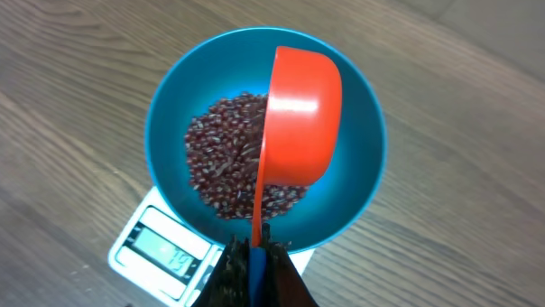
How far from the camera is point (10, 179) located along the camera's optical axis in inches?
10.58

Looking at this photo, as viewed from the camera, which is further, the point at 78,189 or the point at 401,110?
the point at 401,110

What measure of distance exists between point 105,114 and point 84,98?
2.9 cm

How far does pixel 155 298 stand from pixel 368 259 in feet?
0.654

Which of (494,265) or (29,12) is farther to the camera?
(29,12)

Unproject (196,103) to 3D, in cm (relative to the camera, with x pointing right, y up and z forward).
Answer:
(-6.5, 4.3, 24.7)

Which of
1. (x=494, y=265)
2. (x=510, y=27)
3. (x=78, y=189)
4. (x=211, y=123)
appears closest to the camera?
(x=211, y=123)

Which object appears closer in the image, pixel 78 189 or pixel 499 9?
pixel 78 189

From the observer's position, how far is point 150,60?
319 millimetres

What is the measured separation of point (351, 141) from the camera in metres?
0.244

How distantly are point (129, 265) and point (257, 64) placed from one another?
20.3cm

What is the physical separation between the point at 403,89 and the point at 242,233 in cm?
25.3

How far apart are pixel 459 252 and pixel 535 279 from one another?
78 millimetres

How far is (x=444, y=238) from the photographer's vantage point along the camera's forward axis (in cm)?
30.0

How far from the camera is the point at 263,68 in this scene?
25.4 centimetres

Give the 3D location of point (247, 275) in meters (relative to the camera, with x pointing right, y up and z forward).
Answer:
(-0.006, -0.030, 0.072)

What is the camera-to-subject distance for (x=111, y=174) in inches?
11.03

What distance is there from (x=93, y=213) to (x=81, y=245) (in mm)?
29

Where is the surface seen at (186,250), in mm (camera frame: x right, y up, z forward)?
(-75, -84, 252)

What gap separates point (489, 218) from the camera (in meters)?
0.311

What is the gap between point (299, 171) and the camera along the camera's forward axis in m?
0.120

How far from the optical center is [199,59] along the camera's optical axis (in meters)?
0.219

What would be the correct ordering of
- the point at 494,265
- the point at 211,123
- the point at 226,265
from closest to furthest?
the point at 226,265 < the point at 211,123 < the point at 494,265
